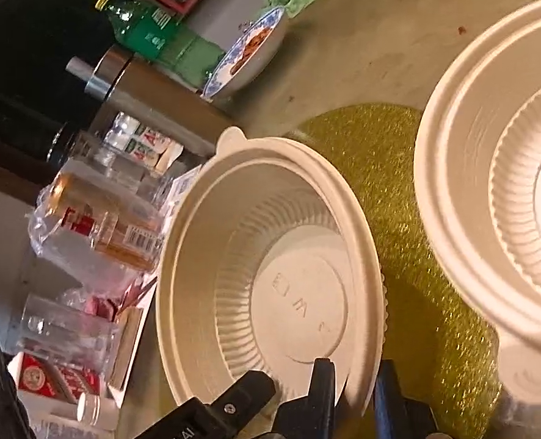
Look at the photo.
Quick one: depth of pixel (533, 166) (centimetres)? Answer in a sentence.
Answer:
Pixel (533, 166) has a depth from the camera of 12.6 cm.
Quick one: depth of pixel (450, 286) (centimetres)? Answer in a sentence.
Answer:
Pixel (450, 286) has a depth from the camera of 15.1 cm.
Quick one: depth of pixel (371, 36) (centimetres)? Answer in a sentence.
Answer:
Pixel (371, 36) has a depth from the camera of 35.1 cm.
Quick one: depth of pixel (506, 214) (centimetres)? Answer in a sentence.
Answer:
Pixel (506, 214) has a depth from the camera of 11.9 cm.
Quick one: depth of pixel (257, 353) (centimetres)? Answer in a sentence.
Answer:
Pixel (257, 353) has a depth from the camera of 19.5 cm.
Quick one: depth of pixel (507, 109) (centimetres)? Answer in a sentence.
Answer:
Pixel (507, 109) has a depth from the camera of 12.7 cm.
